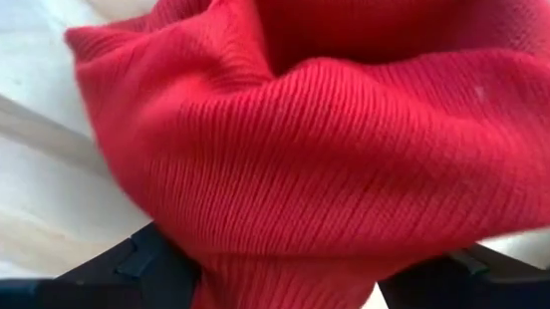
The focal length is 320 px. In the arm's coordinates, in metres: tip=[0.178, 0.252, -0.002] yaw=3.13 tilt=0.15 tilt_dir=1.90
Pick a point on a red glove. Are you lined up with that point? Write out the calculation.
Red glove: pixel (331, 122)
Going straight down, the gripper lands at: (288, 206)
Error right in the image ~ 0.000 m
Error up in the image ~ 0.047 m
Image right, in the arm's axes = (cos(yaw), sin(yaw)) = (cos(3.13), sin(3.13)) = (-1.000, 0.012)
Image up, in the arm's axes = (-sin(yaw), cos(yaw)) = (-0.012, -1.000)
Move = error right * image right + error up * image up = 0.000 * (-1.000, 0.012) + 0.047 * (-0.012, -1.000) = (-0.001, -0.047) m
Goal = tip + move = (0.178, 0.252) + (-0.001, -0.047) = (0.177, 0.205) m
Length of the move = sqrt((-0.001)**2 + (-0.047)**2) = 0.047 m
Lined up (within 0.02 m)? 0.047 >= 0.02, so no
